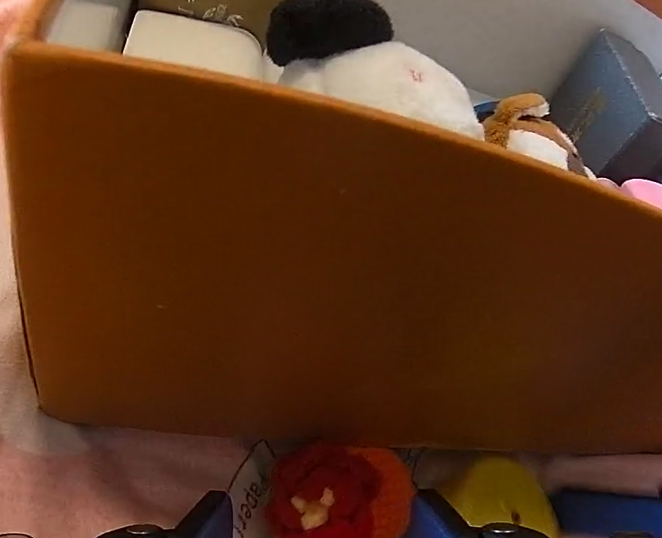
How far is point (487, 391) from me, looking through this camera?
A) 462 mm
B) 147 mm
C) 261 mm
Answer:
B)
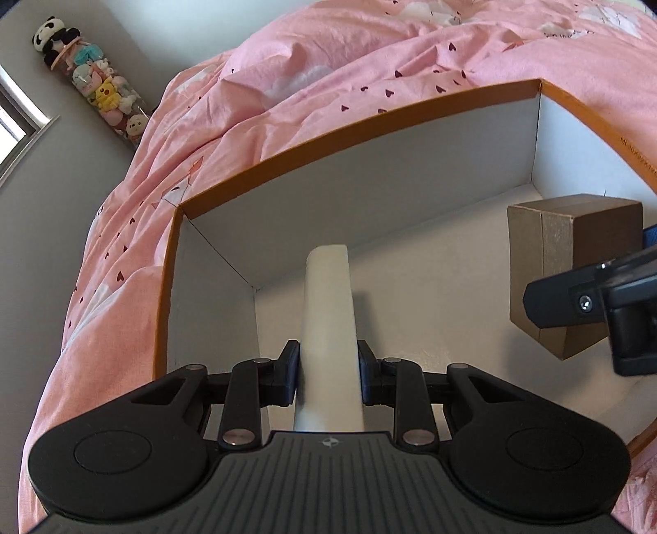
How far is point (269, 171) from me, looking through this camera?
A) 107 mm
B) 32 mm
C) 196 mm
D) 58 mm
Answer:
C)
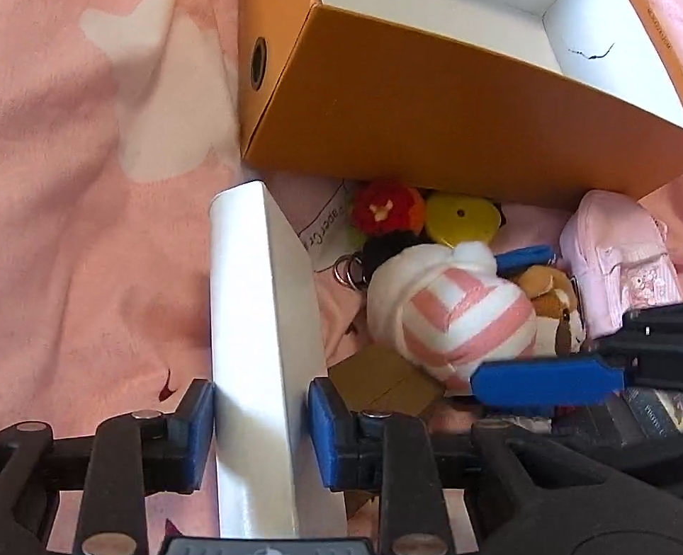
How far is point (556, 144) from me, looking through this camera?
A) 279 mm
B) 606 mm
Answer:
A)
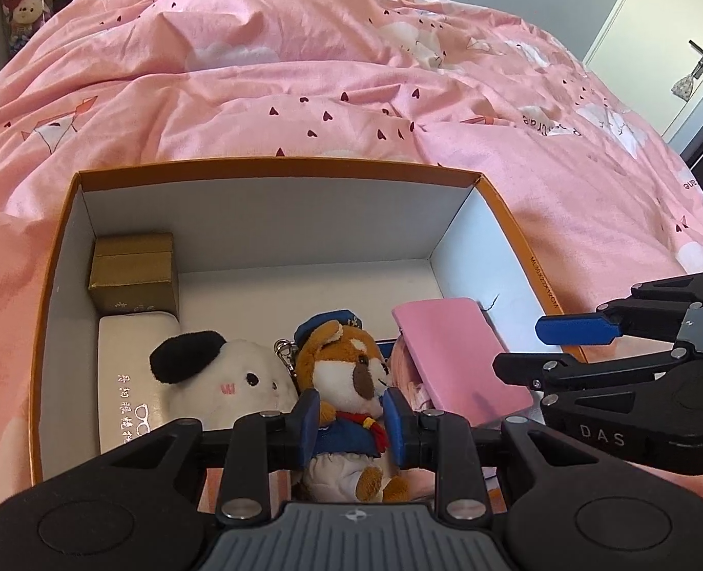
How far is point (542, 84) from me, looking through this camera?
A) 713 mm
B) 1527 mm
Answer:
A)
